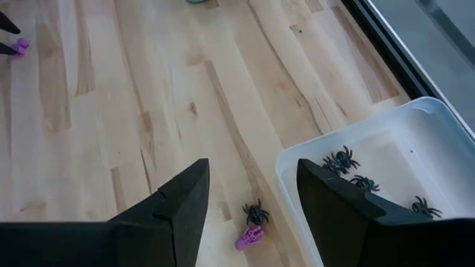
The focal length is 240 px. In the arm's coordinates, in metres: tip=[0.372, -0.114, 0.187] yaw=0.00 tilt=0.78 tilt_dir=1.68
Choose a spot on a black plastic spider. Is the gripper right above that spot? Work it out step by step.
Black plastic spider: at (256, 213)
Going straight down, the gripper lands at: (260, 212)
Gap right in the picture ≈ -0.005 m
Gap up in the picture ≈ -0.002 m
Picture right, in the arm's axes = (cos(yaw), sin(yaw)) = (cos(0.00), sin(0.00)) = (1.000, 0.000)
Picture up, in the arm's axes = (-sin(yaw), cos(yaw)) = (0.000, 1.000)
Move = gap right * picture right + gap up * picture up = -0.005 * (1.000, 0.000) + (-0.002) * (0.000, 1.000) = (-0.005, -0.002) m
Target = tip + move = (0.372, -0.114) + (-0.005, -0.002) = (0.367, -0.116) m
Distance to move = sqrt((-0.005)^2 + (-0.002)^2) = 0.005 m
Lined up (within 0.02 m)? 0.005 < 0.02, so yes
